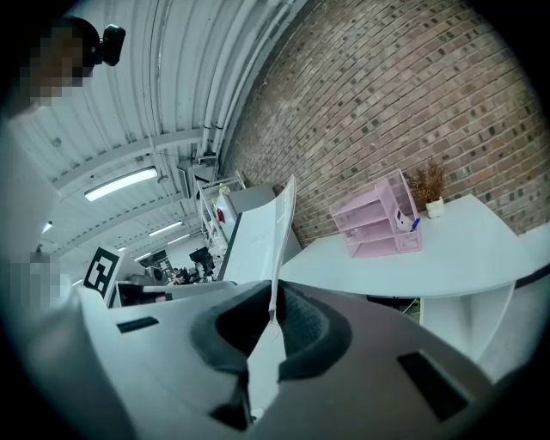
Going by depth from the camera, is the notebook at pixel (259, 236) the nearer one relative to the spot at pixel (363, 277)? Yes.
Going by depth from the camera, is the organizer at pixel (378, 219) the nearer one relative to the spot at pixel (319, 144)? Yes.
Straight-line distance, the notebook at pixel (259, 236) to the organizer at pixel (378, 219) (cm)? About 48.0 cm.
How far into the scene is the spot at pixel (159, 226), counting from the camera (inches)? About 132.1 in.
